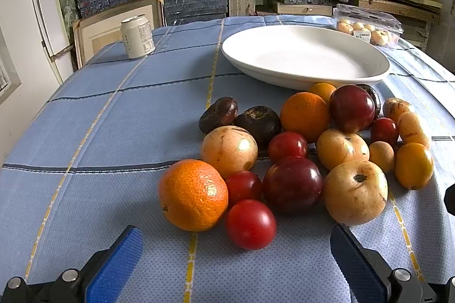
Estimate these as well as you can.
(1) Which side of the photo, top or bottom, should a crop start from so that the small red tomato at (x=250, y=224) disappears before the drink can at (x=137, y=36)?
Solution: bottom
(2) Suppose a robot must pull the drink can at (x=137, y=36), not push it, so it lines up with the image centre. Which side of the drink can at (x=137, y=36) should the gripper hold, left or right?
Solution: right
